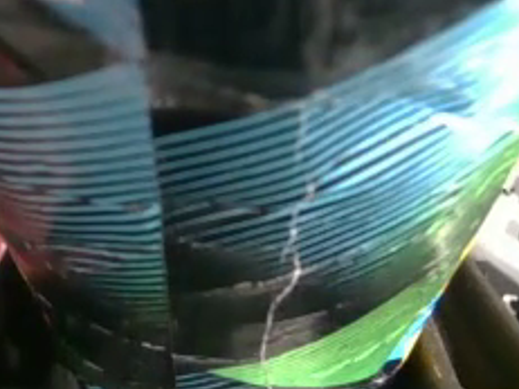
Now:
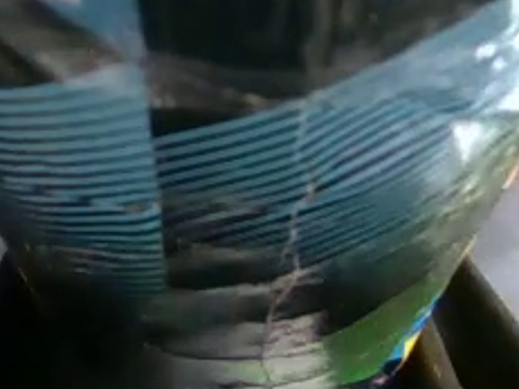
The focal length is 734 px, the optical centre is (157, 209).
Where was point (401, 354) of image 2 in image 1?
on the gripper
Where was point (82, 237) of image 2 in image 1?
on the gripper
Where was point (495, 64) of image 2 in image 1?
on the gripper
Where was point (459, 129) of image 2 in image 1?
on the gripper
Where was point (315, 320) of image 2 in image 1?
on the gripper
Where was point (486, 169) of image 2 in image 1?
on the gripper
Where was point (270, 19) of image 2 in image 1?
on the gripper
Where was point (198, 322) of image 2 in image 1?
on the gripper
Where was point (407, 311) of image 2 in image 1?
on the gripper
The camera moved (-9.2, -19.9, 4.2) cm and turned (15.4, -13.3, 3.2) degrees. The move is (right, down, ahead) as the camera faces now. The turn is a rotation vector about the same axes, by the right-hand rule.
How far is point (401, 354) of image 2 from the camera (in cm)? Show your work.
Match in image 1: it moves with the camera, so can't triangulate
Depth by eye ≈ 8.3 cm
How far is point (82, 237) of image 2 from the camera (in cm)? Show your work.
Match in image 1: it moves with the camera, so can't triangulate
Depth by eye ≈ 6.0 cm
